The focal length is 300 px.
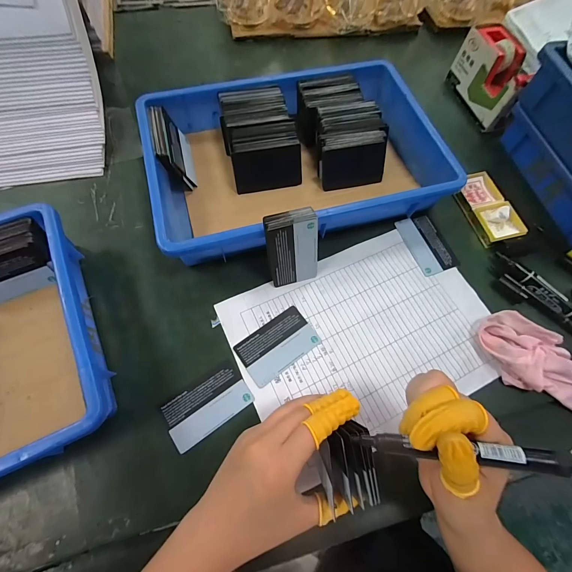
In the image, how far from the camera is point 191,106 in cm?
41.0

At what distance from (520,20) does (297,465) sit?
31.22 inches

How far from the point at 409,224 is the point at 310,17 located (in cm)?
43.1

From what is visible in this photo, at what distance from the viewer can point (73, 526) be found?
258mm

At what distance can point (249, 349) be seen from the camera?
12.72 inches

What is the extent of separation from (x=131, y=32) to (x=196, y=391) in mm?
629

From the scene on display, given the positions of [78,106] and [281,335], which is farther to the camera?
[78,106]

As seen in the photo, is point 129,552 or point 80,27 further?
point 80,27

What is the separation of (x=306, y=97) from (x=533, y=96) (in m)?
0.289

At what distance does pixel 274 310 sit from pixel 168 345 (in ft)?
0.400

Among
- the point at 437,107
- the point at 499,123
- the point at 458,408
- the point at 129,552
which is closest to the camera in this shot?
the point at 458,408

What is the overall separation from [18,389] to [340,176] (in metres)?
0.431

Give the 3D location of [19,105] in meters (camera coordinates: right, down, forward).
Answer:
(-0.356, -0.241, 0.397)

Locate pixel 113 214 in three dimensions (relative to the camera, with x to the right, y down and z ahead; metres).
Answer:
(-0.222, -0.092, 0.383)

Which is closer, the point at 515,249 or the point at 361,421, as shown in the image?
the point at 361,421

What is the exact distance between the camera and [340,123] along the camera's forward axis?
395 mm

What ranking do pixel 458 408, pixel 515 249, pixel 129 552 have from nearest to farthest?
pixel 458 408 → pixel 129 552 → pixel 515 249

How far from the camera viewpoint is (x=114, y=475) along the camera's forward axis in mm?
274

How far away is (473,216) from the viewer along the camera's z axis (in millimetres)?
401

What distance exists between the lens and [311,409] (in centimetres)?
24.1

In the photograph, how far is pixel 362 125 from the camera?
1.305 feet

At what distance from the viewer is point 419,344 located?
338 mm

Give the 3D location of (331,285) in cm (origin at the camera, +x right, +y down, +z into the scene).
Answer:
(5.6, -0.1, 36.1)
